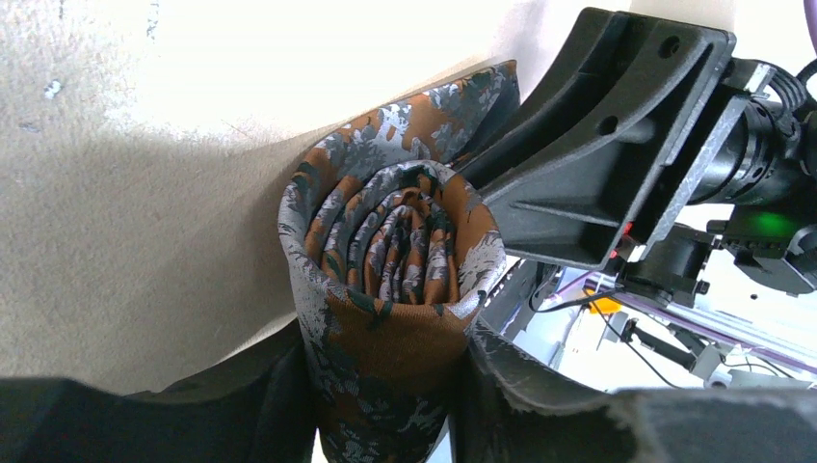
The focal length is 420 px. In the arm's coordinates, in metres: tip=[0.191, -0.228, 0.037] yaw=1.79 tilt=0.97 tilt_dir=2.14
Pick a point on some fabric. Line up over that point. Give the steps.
Fabric: at (389, 233)
Spot straight below the gripper: (331, 274)
Gap right in the image ≈ 0.003 m
Gap up in the image ≈ 0.027 m
Image right, in the arm's axes = (cos(yaw), sin(yaw)) = (cos(1.79), sin(1.79)) = (-0.217, 0.976)
Image up, in the arm's axes = (-sin(yaw), cos(yaw)) = (-0.976, -0.217)
Move = gap right × image right + gap up × image up = 0.003 × (-0.217, 0.976) + 0.027 × (-0.976, -0.217) = (-0.027, -0.003) m
Goal = tip + move = (0.191, -0.228) + (-0.027, -0.003) = (0.164, -0.231) m
Length of the move = √((-0.027)² + (-0.003)²) = 0.027 m
Lined up already (within 0.02 m)? 0.027 ≥ 0.02, so no
